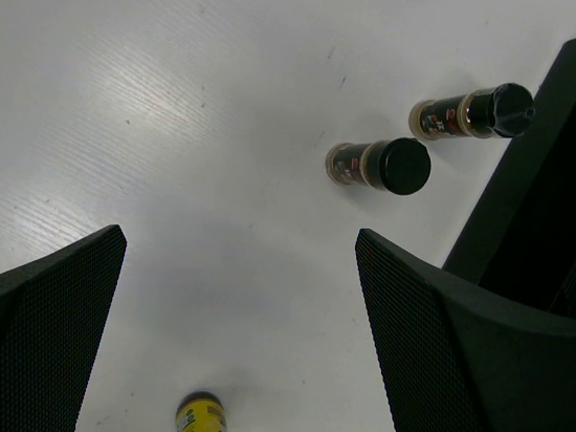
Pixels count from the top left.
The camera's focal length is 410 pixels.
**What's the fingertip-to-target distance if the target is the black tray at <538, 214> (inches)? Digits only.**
13.8

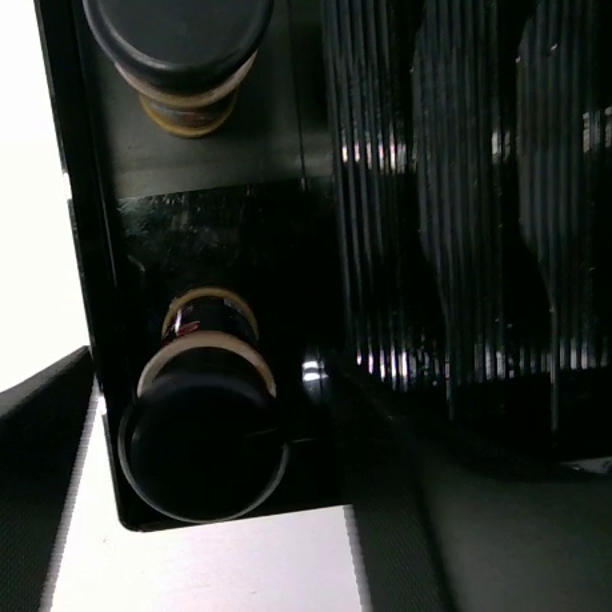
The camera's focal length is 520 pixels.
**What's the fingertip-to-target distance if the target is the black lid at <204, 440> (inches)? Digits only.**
1.6

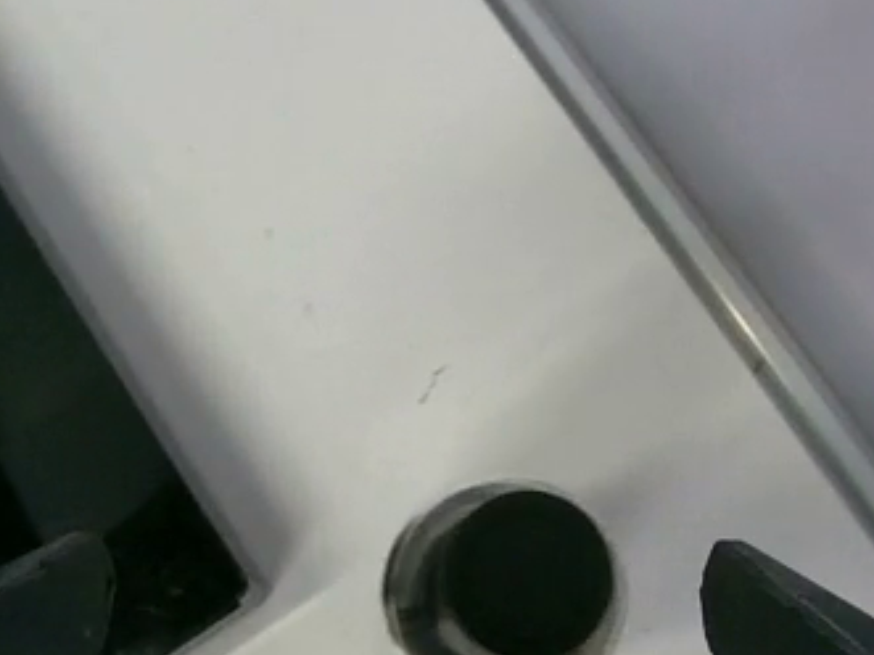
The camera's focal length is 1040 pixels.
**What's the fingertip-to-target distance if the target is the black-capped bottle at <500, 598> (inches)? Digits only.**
1.5

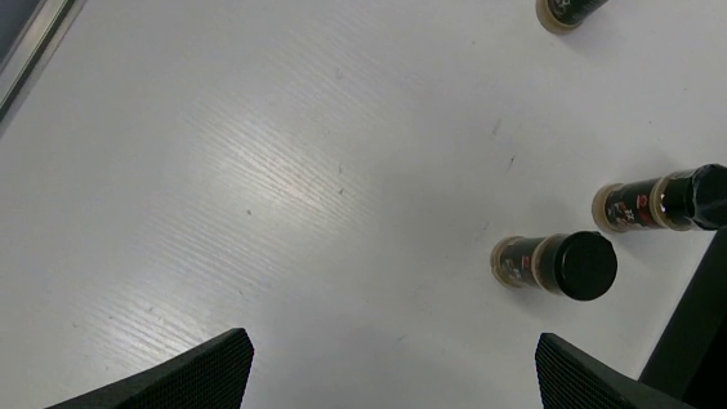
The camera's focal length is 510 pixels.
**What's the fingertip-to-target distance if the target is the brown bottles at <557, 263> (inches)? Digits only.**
6.5

